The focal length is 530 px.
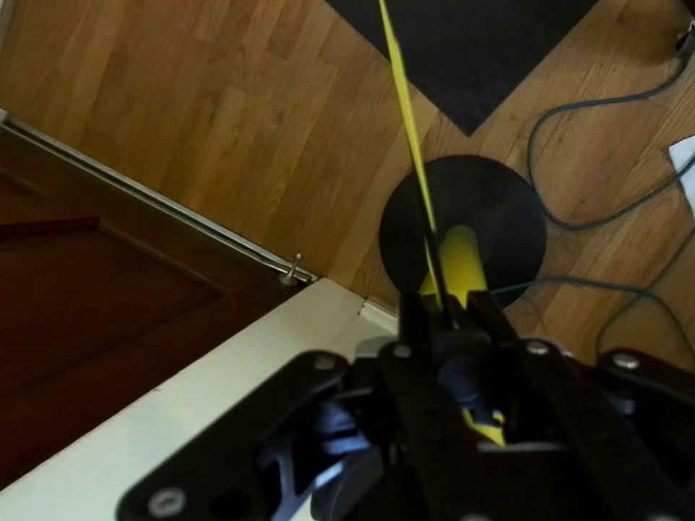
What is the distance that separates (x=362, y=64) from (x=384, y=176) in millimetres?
246

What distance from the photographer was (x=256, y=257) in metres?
1.260

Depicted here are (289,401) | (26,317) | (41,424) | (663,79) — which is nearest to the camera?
(289,401)

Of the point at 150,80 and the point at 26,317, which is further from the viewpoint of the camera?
the point at 150,80

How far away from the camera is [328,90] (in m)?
1.181

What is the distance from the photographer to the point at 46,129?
1342mm

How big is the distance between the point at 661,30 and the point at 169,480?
1245mm

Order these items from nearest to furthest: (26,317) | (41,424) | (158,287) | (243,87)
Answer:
(41,424) → (26,317) → (158,287) → (243,87)

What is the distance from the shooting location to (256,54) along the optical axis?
1.199 metres

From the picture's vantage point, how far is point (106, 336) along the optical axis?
0.677m

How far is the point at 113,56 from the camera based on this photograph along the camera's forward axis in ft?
4.165

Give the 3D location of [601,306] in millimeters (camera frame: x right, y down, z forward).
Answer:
(546, 99, 1138)

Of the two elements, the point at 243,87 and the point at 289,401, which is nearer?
the point at 289,401

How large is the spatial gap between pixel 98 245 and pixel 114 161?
0.455 m

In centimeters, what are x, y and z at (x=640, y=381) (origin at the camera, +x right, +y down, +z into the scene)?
(6.3, 2.6, 11.4)

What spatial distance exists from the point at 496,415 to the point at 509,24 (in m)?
1.124

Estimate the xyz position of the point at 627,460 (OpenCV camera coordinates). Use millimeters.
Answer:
(44, 31, 82)

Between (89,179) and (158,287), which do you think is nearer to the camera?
(158,287)

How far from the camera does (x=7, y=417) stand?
1.571 feet

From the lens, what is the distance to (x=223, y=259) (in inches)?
45.35

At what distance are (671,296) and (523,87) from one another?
533 mm

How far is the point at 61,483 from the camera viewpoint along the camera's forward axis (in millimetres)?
392

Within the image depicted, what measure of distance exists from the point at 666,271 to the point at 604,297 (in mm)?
129
